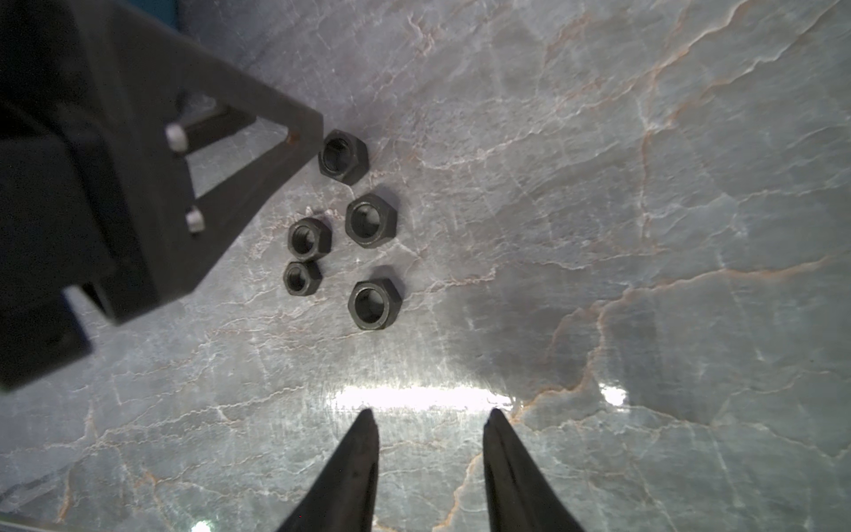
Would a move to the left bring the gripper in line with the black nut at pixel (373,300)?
Yes
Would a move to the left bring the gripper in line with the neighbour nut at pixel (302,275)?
Yes
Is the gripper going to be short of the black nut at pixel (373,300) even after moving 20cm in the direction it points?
No
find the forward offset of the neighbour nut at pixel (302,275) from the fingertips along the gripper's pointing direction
Approx. 8.8cm.
